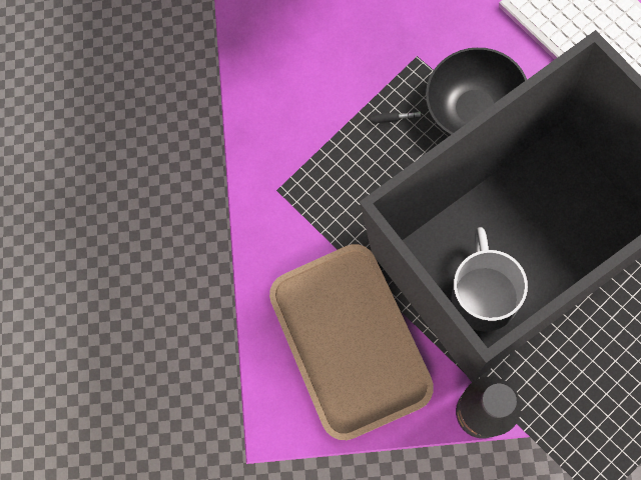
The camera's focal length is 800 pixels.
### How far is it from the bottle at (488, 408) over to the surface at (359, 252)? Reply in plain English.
Straight line: 335 mm.

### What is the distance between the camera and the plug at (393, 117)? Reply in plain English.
Depth: 1049 mm.

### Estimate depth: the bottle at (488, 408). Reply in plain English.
It's roughly 729 mm from the lens.

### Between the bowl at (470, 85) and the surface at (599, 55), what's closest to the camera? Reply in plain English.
the surface at (599, 55)

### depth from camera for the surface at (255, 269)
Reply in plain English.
1031 mm, roughly.

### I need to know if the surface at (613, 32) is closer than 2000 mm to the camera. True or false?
True.

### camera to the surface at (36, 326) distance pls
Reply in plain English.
Close to 1765 mm.

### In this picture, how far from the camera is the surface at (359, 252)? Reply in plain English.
The camera is 1016 mm from the surface at (359, 252).

